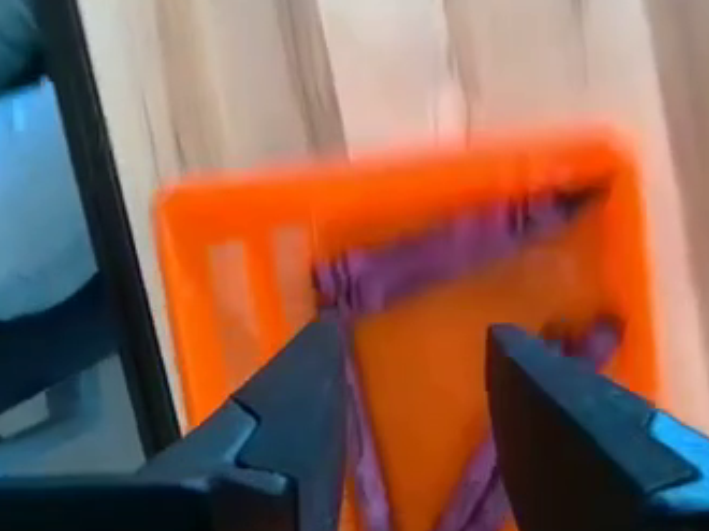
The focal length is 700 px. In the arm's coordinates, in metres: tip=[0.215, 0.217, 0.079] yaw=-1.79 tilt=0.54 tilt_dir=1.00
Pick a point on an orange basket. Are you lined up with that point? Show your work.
Orange basket: pixel (252, 226)
Going straight down, the gripper lands at: (569, 247)
Error right in the image ≈ -0.071 m
Error up in the image ≈ 0.006 m
Image right, in the arm's axes = (cos(yaw), sin(yaw)) = (cos(-1.79), sin(-1.79)) = (-0.217, -0.976)
Image up, in the arm's axes = (-sin(yaw), cos(yaw)) = (0.976, -0.217)
Move = error right × image right + error up × image up = -0.071 × (-0.217, -0.976) + 0.006 × (0.976, -0.217) = (0.021, 0.068) m
Goal = tip + move = (0.215, 0.217) + (0.021, 0.068) = (0.236, 0.285) m
Length of the move = √(0.021² + 0.068²) = 0.071 m
Lined up (within 0.02 m)? 0.071 ≥ 0.02, so no
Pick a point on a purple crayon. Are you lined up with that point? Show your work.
Purple crayon: pixel (381, 274)
Going straight down, the gripper lands at: (569, 247)
Error right in the image ≈ -0.048 m
Error up in the image ≈ -0.010 m
Image right, in the arm's axes = (cos(yaw), sin(yaw)) = (cos(-1.79), sin(-1.79)) = (-0.217, -0.976)
Image up, in the arm's axes = (-sin(yaw), cos(yaw)) = (0.976, -0.217)
Move = error right × image right + error up × image up = -0.048 × (-0.217, -0.976) + (-0.010) × (0.976, -0.217) = (0.001, 0.049) m
Goal = tip + move = (0.215, 0.217) + (0.001, 0.049) = (0.216, 0.266) m
Length of the move = √(0.001² + 0.049²) = 0.049 m
Lined up (within 0.02 m)? 0.049 ≥ 0.02, so no
